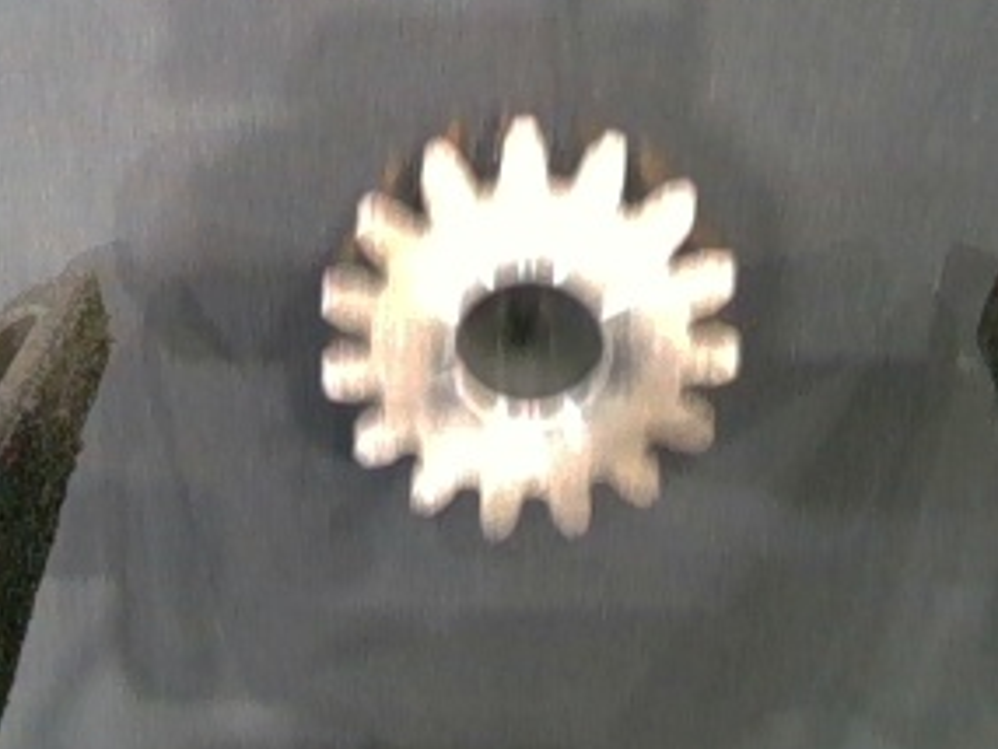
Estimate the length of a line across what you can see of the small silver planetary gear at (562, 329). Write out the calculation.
Actual span: about 4.1 cm
Endpoints: (337, 329), (730, 329)
Apparent span = 730 - 337 = 393 px
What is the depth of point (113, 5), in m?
0.126
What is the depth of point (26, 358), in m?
0.109
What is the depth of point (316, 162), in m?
0.131
